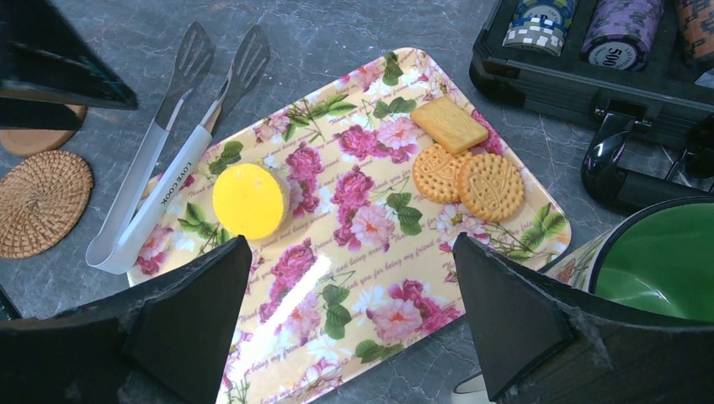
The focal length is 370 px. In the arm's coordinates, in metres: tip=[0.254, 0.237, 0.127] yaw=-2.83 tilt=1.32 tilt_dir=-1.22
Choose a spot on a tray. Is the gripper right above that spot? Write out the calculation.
Tray: at (353, 294)
Spot straight below the gripper: (377, 294)
Offset right in the picture ≈ -0.016 m
Offset up in the picture ≈ 0.001 m
Picture right, in the arm's axes = (cos(yaw), sin(yaw)) = (cos(-2.83), sin(-2.83)) = (-0.952, -0.307)
Picture up, in the arm's axes = (-sin(yaw), cos(yaw)) = (0.307, -0.952)
Move = offset right × picture right + offset up × picture up = -0.016 × (-0.952, -0.307) + 0.001 × (0.307, -0.952) = (0.016, 0.004) m
New position = tip + move = (0.254, 0.237) + (0.016, 0.004) = (0.270, 0.241) m
Length of the move = √(0.016² + 0.004²) = 0.016 m
Lined up (within 0.02 m)? 0.016 < 0.02, so yes
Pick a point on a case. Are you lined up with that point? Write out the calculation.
Case: at (646, 104)
Spot straight below the gripper: (377, 294)
Offset right in the picture ≈ 0.178 m
Offset up in the picture ≈ 0.103 m
Picture right, in the arm's axes = (cos(yaw), sin(yaw)) = (cos(-2.83), sin(-2.83)) = (-0.952, -0.307)
Picture up, in the arm's axes = (-sin(yaw), cos(yaw)) = (0.307, -0.952)
Move = offset right × picture right + offset up × picture up = 0.178 × (-0.952, -0.307) + 0.103 × (0.307, -0.952) = (-0.138, -0.153) m
New position = tip + move = (0.254, 0.237) + (-0.138, -0.153) = (0.116, 0.084) m
Length of the move = √((-0.138)² + (-0.153)²) = 0.206 m
Lined up (within 0.02 m)? 0.206 ≥ 0.02, so no
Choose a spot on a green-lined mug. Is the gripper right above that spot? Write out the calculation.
Green-lined mug: at (643, 267)
Spot straight below the gripper: (377, 294)
Offset right in the picture ≈ 0.157 m
Offset up in the picture ≈ 0.006 m
Picture right, in the arm's axes = (cos(yaw), sin(yaw)) = (cos(-2.83), sin(-2.83)) = (-0.952, -0.307)
Picture up, in the arm's axes = (-sin(yaw), cos(yaw)) = (0.307, -0.952)
Move = offset right × picture right + offset up × picture up = 0.157 × (-0.952, -0.307) + 0.006 × (0.307, -0.952) = (-0.148, -0.054) m
New position = tip + move = (0.254, 0.237) + (-0.148, -0.054) = (0.106, 0.183) m
Length of the move = √((-0.148)² + (-0.054)²) = 0.158 m
Lined up (within 0.02 m)? 0.158 ≥ 0.02, so no
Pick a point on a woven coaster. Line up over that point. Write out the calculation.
Woven coaster: at (45, 187)
Spot straight below the gripper: (377, 294)
Offset right in the picture ≈ -0.306 m
Offset up in the picture ≈ 0.107 m
Picture right, in the arm's axes = (cos(yaw), sin(yaw)) = (cos(-2.83), sin(-2.83)) = (-0.952, -0.307)
Picture up, in the arm's axes = (-sin(yaw), cos(yaw)) = (0.307, -0.952)
Move = offset right × picture right + offset up × picture up = -0.306 × (-0.952, -0.307) + 0.107 × (0.307, -0.952) = (0.324, -0.008) m
New position = tip + move = (0.254, 0.237) + (0.324, -0.008) = (0.578, 0.229) m
Length of the move = √(0.324² + (-0.008)²) = 0.324 m
Lined up to begin with (within 0.02 m)? 0.324 ≥ 0.02, so no
